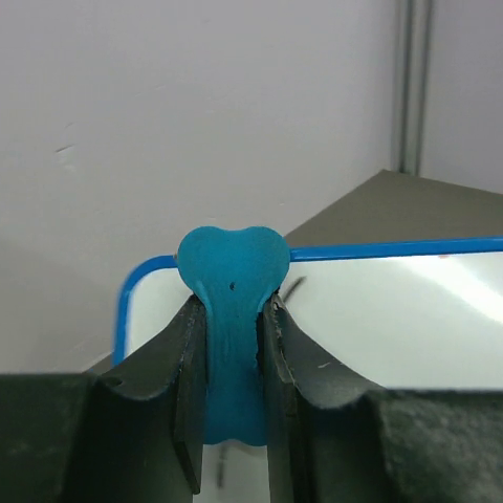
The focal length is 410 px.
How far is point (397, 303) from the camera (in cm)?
14.6
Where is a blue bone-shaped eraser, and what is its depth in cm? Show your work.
Pixel: (233, 269)
Edge pixels: (230, 438), (234, 230)
Apparent span = sqrt((234 - 230)^2 + (438 - 230)^2) = 208 px
Real span: about 6.2 cm
Distance = focal length * real span / apparent span = 410 * 6.2 / 208 = 12.2 cm
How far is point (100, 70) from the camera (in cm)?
27.7
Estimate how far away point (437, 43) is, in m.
0.468
